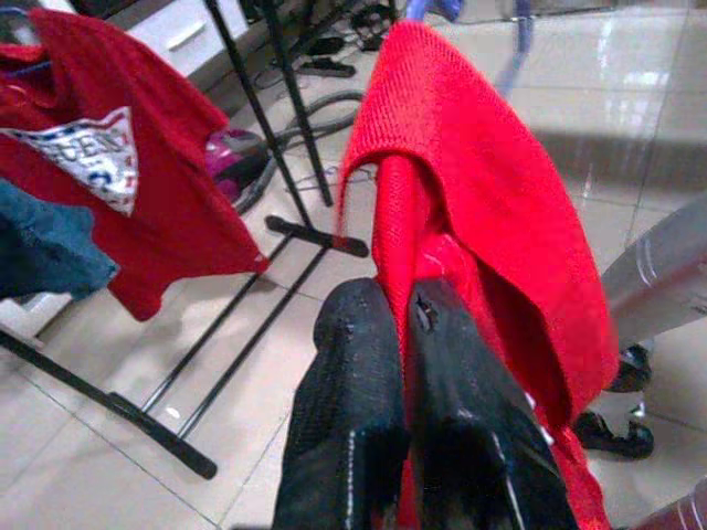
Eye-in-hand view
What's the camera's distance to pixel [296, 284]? approximately 1222 mm
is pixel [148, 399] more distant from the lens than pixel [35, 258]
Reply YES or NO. YES
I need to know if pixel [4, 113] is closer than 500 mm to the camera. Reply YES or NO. NO
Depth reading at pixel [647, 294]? approximately 432 mm
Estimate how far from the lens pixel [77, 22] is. approximately 625 mm
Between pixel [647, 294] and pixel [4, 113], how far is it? approximately 876 mm
